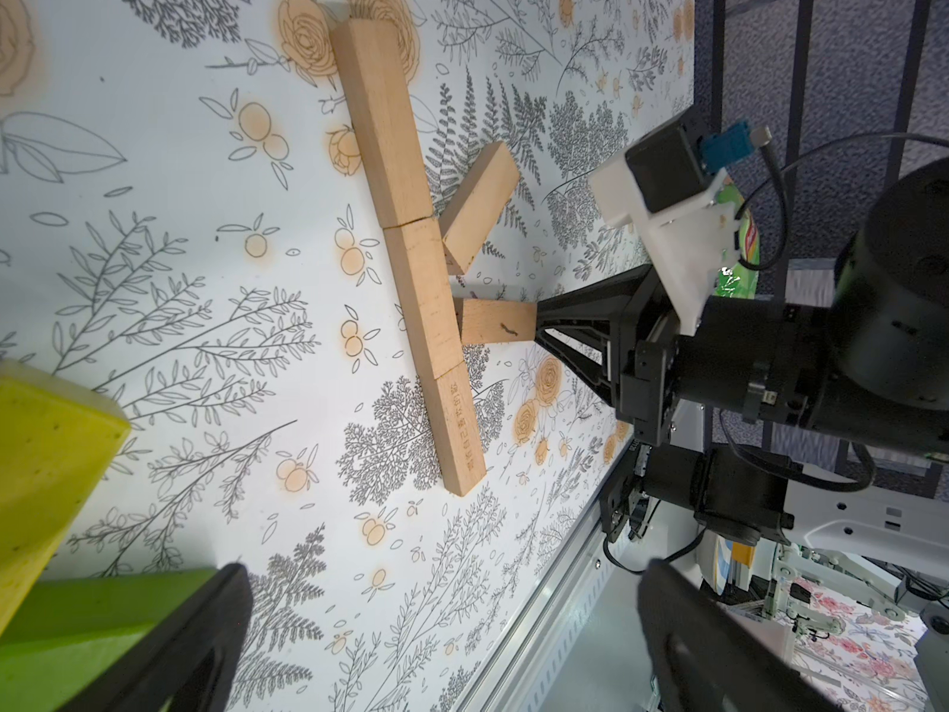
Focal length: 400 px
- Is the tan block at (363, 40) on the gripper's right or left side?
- Left
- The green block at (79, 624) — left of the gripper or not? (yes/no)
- Yes
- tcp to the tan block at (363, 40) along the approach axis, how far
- 13.4 cm
